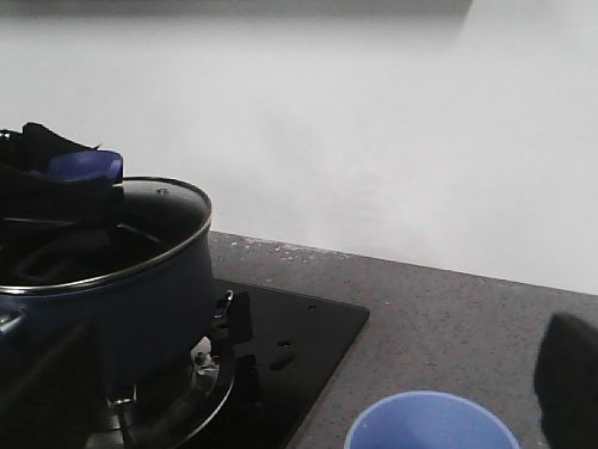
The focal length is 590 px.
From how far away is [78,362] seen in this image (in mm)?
101

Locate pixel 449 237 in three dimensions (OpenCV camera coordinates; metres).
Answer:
(0.151, 0.013, 0.588)

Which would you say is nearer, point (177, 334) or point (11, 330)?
point (11, 330)

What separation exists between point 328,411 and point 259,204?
0.288 m

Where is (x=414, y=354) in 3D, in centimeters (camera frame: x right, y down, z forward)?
(9.8, 10.9, 49.9)

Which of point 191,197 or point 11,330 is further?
point 191,197

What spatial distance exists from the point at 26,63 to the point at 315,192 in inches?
15.80

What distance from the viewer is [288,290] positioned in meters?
0.592

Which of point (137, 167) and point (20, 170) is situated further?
point (137, 167)

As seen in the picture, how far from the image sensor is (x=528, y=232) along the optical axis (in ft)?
1.806

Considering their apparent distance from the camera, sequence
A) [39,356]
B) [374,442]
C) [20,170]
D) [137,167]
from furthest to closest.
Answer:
[137,167] > [20,170] > [374,442] > [39,356]

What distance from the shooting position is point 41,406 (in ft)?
0.294

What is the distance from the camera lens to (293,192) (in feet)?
2.125

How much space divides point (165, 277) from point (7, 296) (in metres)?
0.089

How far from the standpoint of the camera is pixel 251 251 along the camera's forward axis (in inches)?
26.32

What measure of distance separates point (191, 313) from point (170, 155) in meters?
0.332

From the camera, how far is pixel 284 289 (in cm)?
59.6

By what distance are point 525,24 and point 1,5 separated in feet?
1.967

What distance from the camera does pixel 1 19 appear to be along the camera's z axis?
72.0cm

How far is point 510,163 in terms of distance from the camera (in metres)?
0.527

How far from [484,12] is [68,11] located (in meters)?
0.461

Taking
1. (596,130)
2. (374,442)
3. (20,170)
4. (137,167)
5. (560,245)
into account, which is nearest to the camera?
(374,442)

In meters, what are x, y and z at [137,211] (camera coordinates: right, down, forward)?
(-0.119, -0.009, 0.440)
